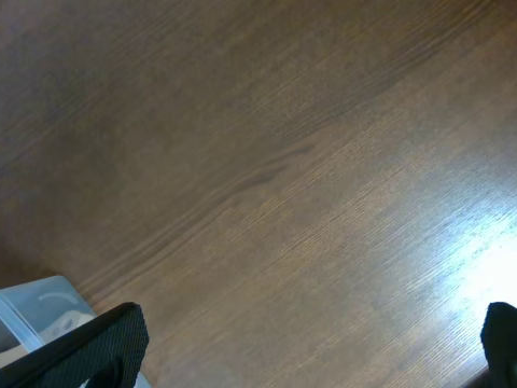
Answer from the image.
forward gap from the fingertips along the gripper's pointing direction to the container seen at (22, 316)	5.4 inches
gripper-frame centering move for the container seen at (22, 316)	left 9.1 inches; down 5.3 inches
